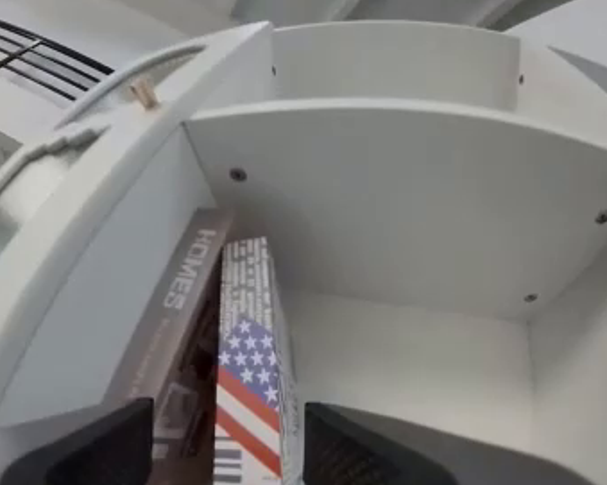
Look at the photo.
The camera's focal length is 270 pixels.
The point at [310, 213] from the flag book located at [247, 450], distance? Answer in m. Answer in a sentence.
A straight line from the point at [310, 213] to the flag book located at [247, 450] would be 0.198 metres long.
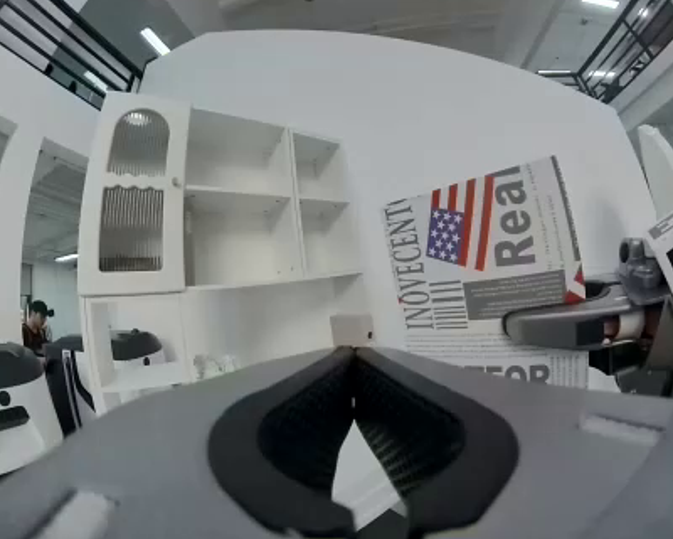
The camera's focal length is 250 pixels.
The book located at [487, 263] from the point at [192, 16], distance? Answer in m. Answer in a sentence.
A straight line from the book located at [487, 263] to the point at [192, 16] would be 4.343 metres long.
